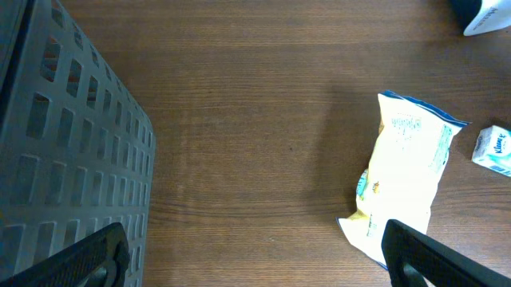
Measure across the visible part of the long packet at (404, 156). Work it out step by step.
Actual span ~ 20.4 cm
Edge pixels: (366, 254), (426, 102)
Apparent span = sqrt((426 - 366)**2 + (254 - 102)**2) = 163 px
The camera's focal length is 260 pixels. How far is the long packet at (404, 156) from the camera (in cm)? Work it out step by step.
Depth = focal length * actual span / apparent span = 260 * 20.4 / 163 = 32.5 cm
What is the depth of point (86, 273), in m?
0.073
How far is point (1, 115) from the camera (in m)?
0.121
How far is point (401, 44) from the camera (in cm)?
41.7
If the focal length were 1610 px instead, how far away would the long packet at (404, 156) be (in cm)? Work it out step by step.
Depth = focal length * actual span / apparent span = 1610 * 20.4 / 163 = 201.5 cm
